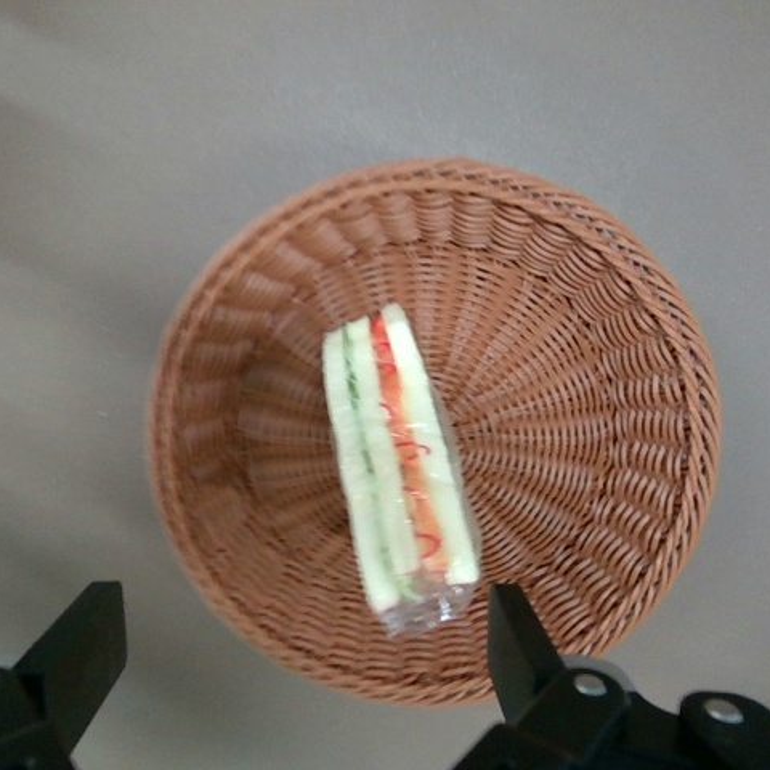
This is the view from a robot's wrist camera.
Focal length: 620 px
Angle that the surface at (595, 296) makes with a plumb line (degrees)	23
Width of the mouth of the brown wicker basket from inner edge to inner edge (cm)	27.2
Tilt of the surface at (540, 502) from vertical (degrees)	85
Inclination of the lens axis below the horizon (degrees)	79
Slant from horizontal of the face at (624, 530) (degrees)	63
